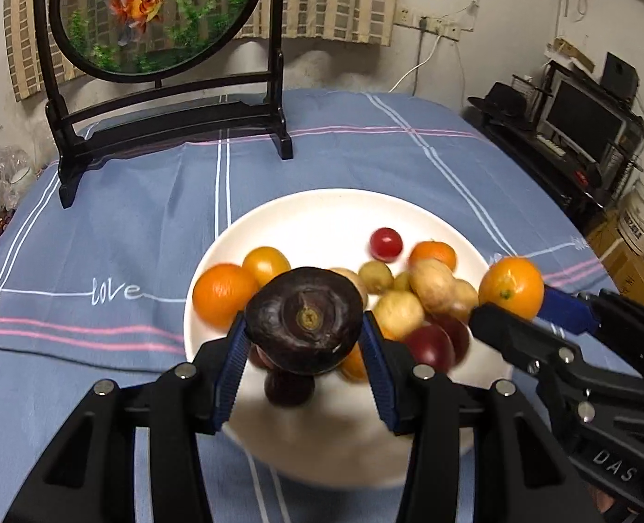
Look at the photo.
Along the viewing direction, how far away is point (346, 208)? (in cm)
27.8 centimetres
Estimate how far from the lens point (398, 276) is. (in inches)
8.6 inches
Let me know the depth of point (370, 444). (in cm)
15.9 centimetres
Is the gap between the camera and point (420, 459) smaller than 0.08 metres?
yep
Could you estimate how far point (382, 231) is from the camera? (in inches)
9.8 inches
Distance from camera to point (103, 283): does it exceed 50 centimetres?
nope
